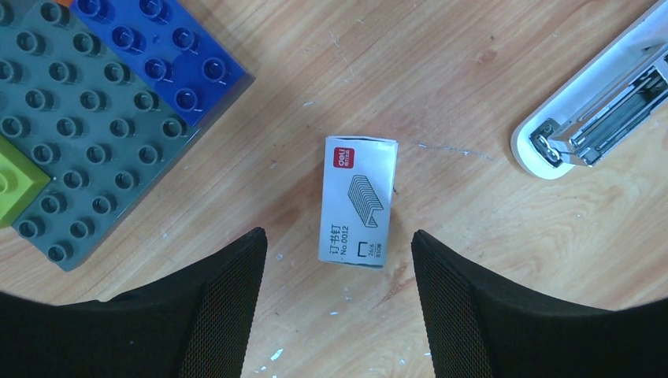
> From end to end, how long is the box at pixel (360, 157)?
5.5cm
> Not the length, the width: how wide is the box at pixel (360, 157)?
2.9cm
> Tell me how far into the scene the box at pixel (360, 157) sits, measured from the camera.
14.1cm
